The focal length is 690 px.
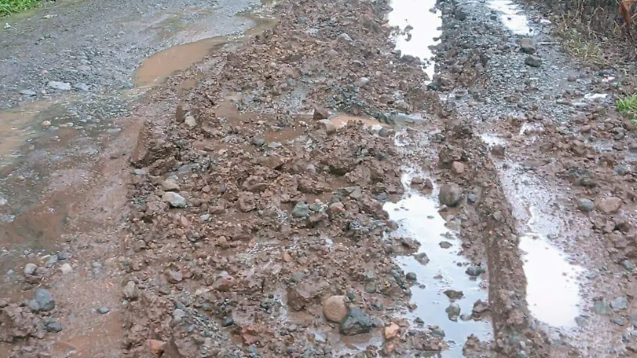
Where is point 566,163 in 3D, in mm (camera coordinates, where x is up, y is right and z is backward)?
(89, 1391, -3993)

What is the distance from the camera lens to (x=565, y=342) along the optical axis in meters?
2.74

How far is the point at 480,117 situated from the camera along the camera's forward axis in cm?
468

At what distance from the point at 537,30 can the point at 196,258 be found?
4766 mm

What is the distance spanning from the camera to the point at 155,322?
2.61m

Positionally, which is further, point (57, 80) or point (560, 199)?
point (57, 80)

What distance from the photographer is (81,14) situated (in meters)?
6.55

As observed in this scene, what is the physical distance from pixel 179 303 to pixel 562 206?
2044 millimetres

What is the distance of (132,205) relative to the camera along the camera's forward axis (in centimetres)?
342

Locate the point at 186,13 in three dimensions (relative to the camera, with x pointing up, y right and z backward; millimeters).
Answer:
(1688, -1345, -6884)

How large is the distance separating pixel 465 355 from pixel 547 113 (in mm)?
2545

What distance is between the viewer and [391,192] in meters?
3.73

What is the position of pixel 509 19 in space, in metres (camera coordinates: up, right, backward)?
(1.61, 1.91, -7.01)

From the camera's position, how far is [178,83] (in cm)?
499

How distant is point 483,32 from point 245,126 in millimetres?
3050

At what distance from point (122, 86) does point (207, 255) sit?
233 centimetres

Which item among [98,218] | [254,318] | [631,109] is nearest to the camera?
[254,318]

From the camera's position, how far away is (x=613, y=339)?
2753mm

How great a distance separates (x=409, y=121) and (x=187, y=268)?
218 cm

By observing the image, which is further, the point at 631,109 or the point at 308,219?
the point at 631,109

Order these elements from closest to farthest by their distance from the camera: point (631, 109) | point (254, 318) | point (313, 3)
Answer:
point (254, 318), point (631, 109), point (313, 3)

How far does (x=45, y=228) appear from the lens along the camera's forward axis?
10.5 feet

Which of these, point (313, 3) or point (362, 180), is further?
point (313, 3)
